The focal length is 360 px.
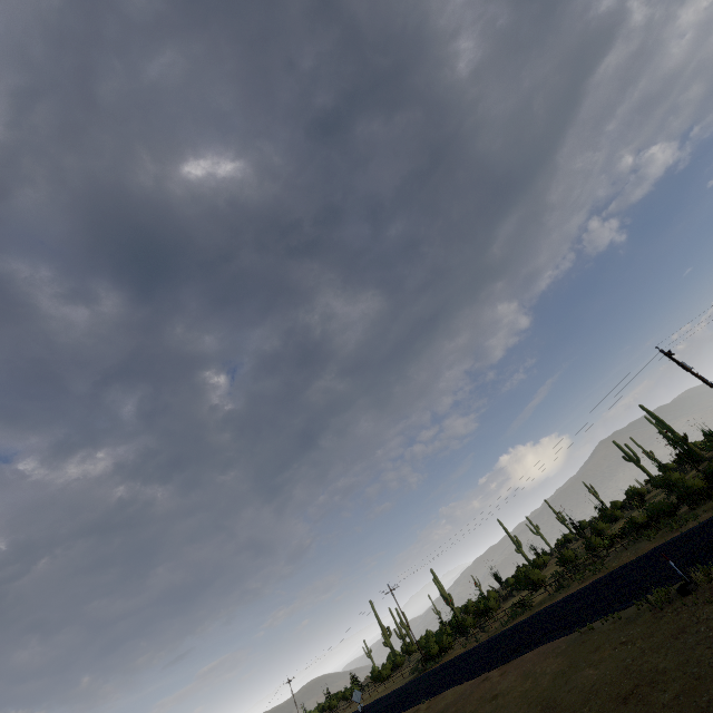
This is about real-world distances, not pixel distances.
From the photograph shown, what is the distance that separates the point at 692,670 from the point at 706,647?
89 centimetres

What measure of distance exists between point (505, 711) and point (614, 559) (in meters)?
16.4

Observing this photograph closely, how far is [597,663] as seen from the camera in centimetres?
1205

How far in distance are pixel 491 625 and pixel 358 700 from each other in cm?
1557

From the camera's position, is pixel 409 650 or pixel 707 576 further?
pixel 409 650

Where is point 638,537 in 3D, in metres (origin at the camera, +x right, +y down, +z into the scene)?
(20.14, 12.91, 25.42)

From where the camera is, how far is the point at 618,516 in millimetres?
44938

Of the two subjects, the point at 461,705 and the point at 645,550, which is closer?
the point at 461,705

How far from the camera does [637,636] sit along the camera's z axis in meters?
11.9

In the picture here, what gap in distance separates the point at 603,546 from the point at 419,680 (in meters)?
20.7

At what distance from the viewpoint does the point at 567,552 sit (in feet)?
124

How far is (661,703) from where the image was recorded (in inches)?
324

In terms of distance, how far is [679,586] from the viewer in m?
12.6

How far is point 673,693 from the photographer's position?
829cm

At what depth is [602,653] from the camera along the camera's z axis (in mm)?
12477

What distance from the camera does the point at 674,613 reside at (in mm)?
11586

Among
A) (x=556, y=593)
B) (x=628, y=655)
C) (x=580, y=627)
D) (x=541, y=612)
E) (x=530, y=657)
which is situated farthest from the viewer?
(x=556, y=593)

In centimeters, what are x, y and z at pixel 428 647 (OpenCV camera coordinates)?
(766, 3105, 3800)

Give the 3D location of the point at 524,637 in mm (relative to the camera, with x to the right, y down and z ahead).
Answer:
(10053, 16866, 21375)

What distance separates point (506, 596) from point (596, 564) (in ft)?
89.3

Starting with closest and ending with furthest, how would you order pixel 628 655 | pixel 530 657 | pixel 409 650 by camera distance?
pixel 628 655 < pixel 530 657 < pixel 409 650

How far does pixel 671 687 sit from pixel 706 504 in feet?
60.3

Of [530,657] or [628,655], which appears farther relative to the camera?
[530,657]
